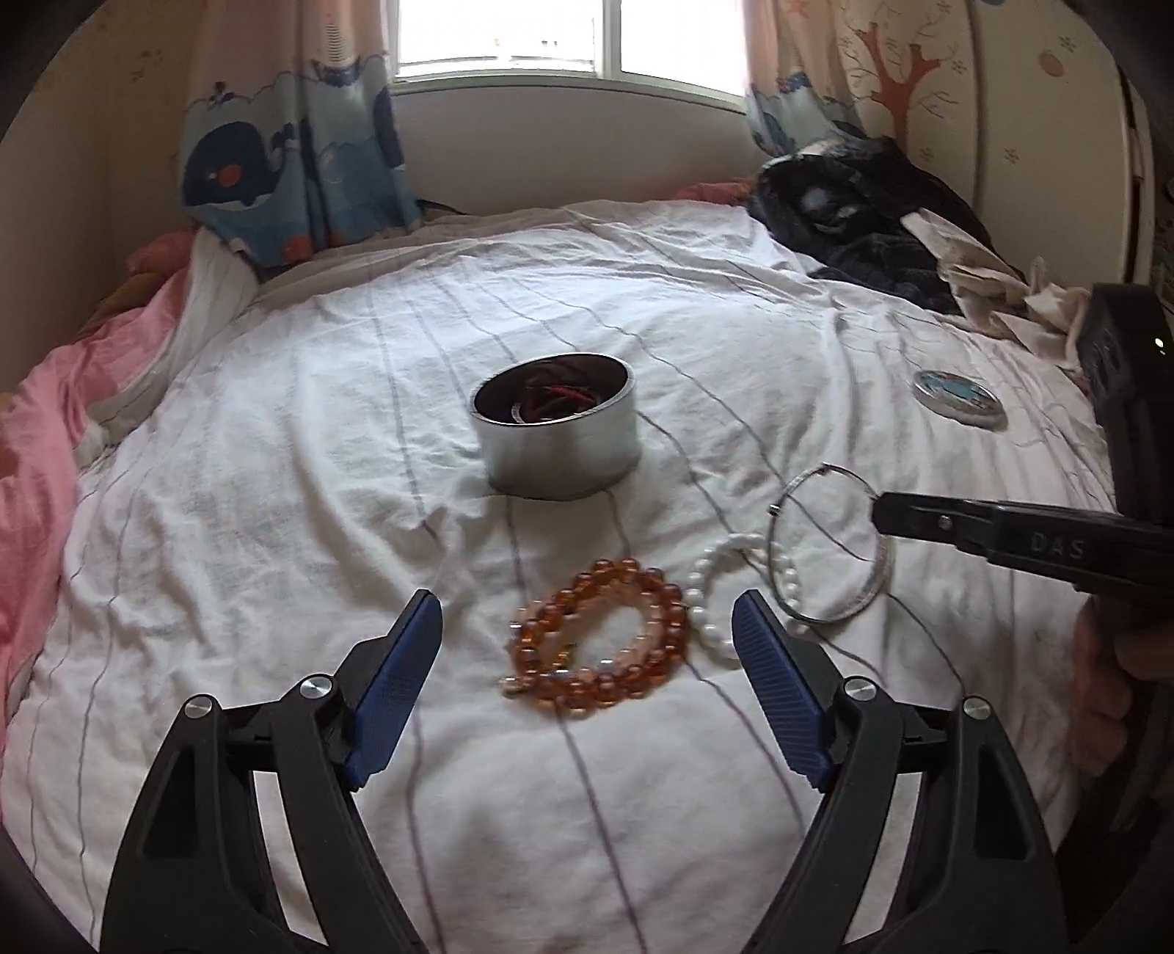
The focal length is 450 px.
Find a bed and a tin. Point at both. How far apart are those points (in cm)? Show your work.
Bed: at (294, 478), depth ≈ 23.5 cm
Tin: at (556, 434), depth ≈ 22.8 cm
Gap in the image plane ≈ 16.3 cm
Depth gap = 23.5 - 22.8 = 0.7 cm
Straight-line distance = √(gap in the image plane² + depth gap²) = √(16.3² + 0.7²) = 16.3 cm
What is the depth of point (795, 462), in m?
0.26
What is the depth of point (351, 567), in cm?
19.1
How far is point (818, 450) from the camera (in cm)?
27.1
